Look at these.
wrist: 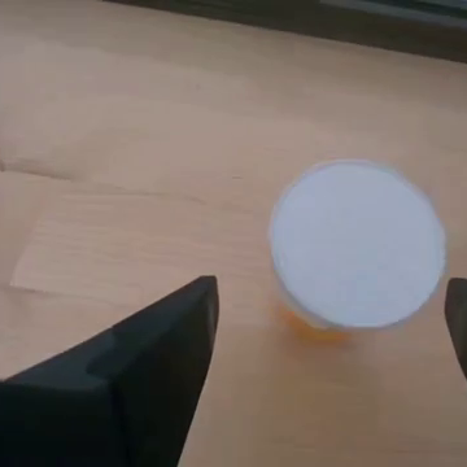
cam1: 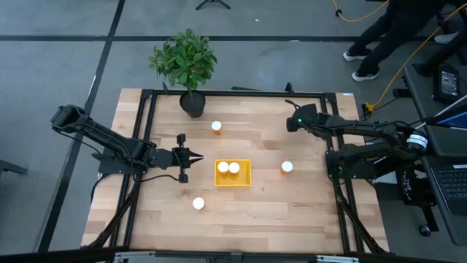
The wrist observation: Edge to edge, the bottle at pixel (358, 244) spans 0.05 m.
